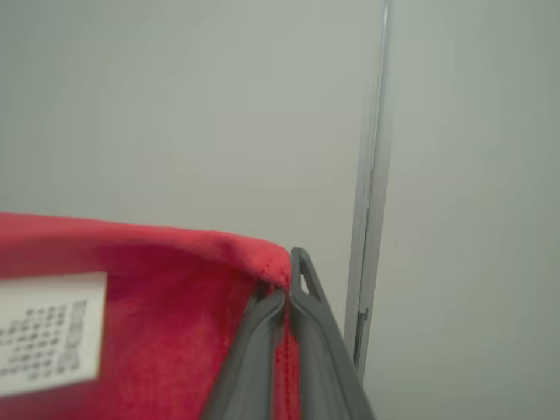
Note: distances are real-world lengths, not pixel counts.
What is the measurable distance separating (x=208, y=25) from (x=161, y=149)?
29.2 cm

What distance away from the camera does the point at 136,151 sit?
0.71m

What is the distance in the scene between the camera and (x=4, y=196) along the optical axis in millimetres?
761

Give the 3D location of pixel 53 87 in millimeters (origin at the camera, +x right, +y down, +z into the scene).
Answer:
(-547, -295, 712)

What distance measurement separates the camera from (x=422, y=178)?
2.129 ft

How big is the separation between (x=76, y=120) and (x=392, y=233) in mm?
808

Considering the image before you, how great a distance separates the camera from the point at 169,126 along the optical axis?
0.69 metres

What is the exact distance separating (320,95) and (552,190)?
0.56 m

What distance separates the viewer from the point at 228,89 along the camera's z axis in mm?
672

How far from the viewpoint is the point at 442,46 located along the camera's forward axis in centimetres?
61.2

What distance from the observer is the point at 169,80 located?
0.68m

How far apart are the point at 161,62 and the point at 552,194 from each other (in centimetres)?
93.1

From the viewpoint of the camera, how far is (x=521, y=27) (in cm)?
58.8

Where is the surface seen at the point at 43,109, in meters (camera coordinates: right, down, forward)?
(-0.582, -0.247, 0.721)

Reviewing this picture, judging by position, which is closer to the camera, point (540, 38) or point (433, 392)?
point (540, 38)

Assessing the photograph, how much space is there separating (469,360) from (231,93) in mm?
873

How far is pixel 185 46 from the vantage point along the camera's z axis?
670mm

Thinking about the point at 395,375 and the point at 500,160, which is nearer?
the point at 500,160

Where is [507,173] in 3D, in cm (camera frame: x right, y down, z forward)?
(50.3, -8.1, 62.7)

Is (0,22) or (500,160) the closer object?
(500,160)

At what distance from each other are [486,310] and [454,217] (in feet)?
0.82
